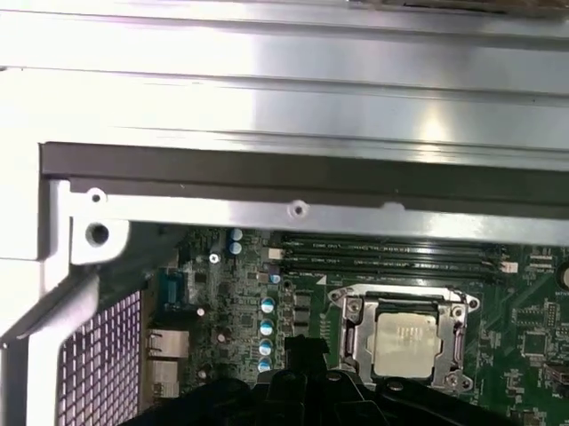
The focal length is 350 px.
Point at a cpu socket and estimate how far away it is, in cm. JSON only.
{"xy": [402, 330], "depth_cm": 23.2}
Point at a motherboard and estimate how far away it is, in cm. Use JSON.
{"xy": [465, 319], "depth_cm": 23.5}
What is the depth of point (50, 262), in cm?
8.8
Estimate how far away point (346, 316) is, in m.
0.236
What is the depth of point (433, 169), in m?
0.085
